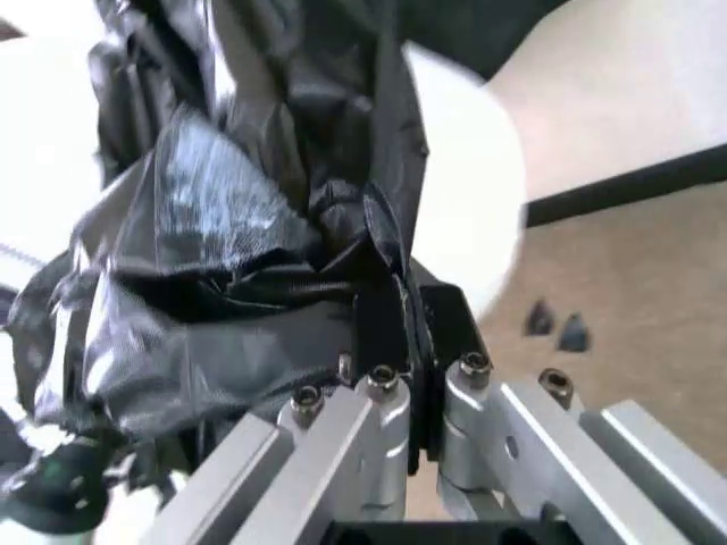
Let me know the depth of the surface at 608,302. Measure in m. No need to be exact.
0.55m or so.

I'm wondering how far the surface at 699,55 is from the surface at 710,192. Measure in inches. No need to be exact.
They're about 8in apart.

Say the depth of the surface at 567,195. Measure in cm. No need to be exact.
59cm, roughly.

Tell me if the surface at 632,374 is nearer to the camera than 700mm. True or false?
true

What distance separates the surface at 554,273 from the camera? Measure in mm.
About 612mm from the camera.

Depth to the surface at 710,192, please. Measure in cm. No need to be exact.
I'd estimate 50cm.

